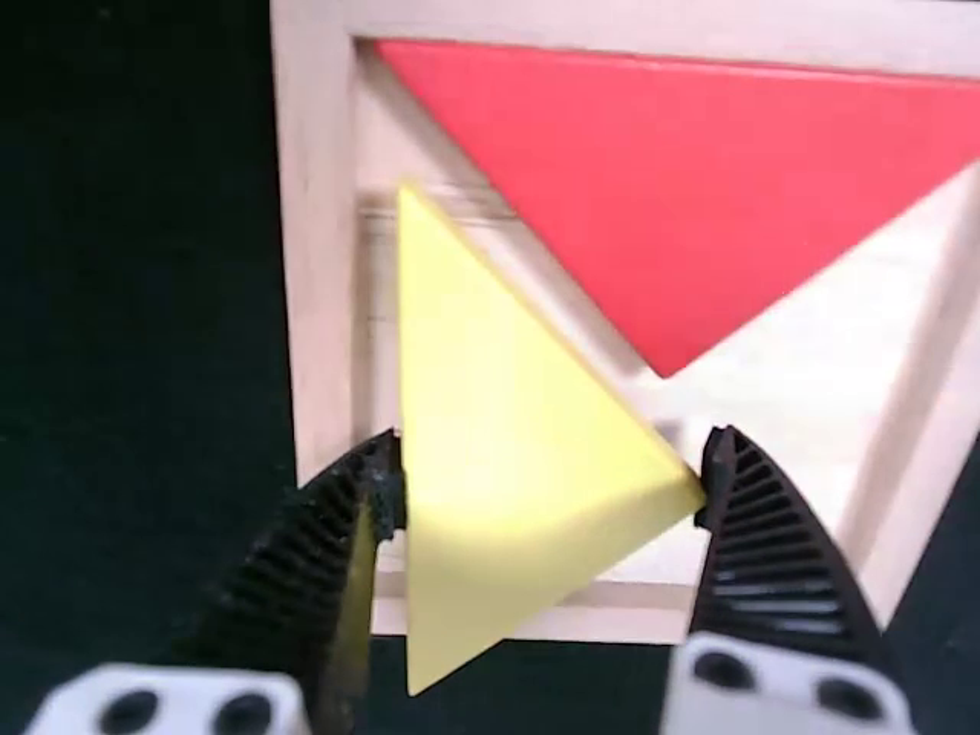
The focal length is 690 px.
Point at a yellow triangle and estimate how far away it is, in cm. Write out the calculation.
Position in the image: (506, 507)
Endpoints: (402, 438), (656, 430)
Span in pixels = √((656 − 402)² + (438 − 430)²) = 254 px
Physical span ≈ 4.3 cm
Distance from the camera = focal length × physical span ÷ span in pixels = 690 × 4.3 ÷ 254 = 11.7 cm
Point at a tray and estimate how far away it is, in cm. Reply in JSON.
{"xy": [314, 230], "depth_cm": 11.6}
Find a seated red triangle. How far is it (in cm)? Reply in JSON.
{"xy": [674, 170], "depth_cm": 11.4}
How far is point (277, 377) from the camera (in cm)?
13.3
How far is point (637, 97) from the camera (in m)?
0.109
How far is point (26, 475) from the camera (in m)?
0.141
